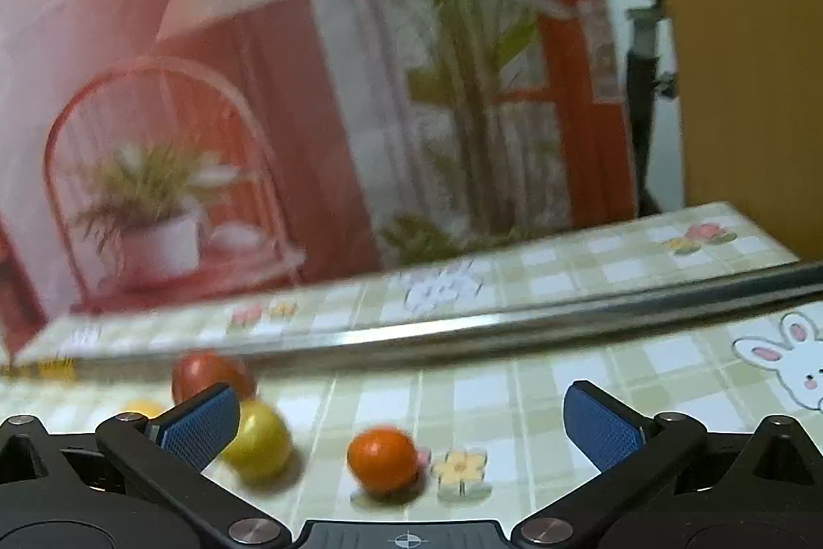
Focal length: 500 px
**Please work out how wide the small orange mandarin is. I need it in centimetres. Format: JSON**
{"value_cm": 3.7}

